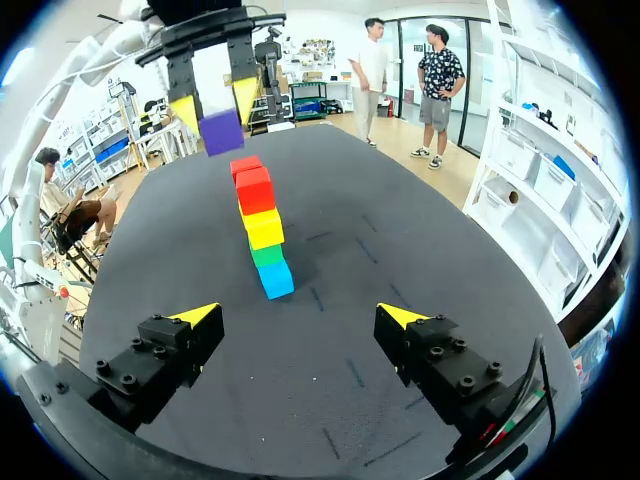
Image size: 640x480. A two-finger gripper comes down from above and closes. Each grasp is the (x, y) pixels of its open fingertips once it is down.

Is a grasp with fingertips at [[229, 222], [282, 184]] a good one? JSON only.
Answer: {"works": true}

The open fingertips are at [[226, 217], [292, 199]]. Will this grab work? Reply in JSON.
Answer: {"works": true}

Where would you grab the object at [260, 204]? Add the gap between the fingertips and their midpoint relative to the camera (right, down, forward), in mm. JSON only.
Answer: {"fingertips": [[231, 211], [285, 196]], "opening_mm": 53, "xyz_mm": [-46, -28, 195]}

